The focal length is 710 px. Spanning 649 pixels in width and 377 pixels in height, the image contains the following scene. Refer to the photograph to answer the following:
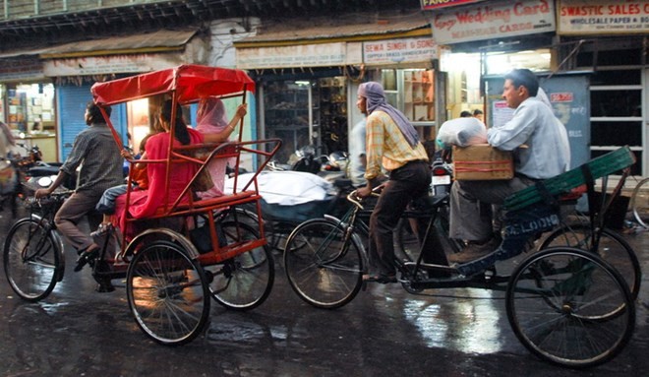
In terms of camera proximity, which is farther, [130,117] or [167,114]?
[130,117]

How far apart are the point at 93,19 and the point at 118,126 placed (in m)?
2.81

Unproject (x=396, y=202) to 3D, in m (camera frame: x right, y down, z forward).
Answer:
(0.55, 0.11, 5.46)

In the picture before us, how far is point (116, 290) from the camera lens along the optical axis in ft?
22.1

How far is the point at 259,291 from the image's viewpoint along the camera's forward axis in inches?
236

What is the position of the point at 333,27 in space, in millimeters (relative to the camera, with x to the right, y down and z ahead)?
(201, -3472, 15312)

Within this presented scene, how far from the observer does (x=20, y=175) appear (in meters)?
11.9

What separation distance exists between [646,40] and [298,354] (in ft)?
30.1

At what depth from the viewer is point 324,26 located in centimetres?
1554

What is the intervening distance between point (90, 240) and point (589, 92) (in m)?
7.94

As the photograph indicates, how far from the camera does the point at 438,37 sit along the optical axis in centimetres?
1305

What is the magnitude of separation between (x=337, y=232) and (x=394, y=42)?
8539mm

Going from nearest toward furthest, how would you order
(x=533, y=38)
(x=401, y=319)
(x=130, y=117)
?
(x=401, y=319) → (x=533, y=38) → (x=130, y=117)

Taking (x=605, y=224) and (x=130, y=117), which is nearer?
(x=605, y=224)

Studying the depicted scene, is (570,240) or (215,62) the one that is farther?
(215,62)

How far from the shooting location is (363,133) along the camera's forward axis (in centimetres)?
795

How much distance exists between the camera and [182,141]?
5.46 metres

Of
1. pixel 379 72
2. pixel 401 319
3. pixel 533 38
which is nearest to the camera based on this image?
pixel 401 319

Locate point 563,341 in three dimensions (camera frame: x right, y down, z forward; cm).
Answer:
(157, 100, 467)

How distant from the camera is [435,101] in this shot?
14320 mm

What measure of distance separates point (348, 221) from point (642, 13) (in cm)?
743

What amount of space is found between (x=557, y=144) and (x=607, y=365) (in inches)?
60.1

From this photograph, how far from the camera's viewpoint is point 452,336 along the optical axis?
5.23m
